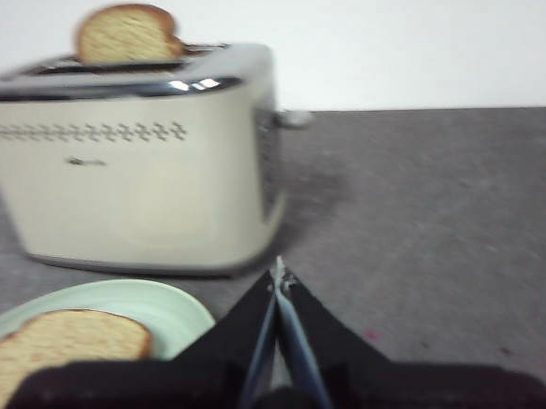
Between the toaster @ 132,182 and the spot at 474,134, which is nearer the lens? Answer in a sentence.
I'd say the toaster @ 132,182.
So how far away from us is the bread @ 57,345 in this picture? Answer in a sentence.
The depth is 29.8 centimeters.
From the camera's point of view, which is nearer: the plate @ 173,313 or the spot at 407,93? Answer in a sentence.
The plate @ 173,313 is closer to the camera.
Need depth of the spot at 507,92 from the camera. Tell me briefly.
Roughly 69.8 centimeters.
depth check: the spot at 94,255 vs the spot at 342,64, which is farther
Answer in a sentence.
The spot at 342,64 is deeper.
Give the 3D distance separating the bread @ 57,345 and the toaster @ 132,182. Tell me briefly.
Just about 12.6 centimeters.
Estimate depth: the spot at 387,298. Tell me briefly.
Close to 34.2 centimeters.
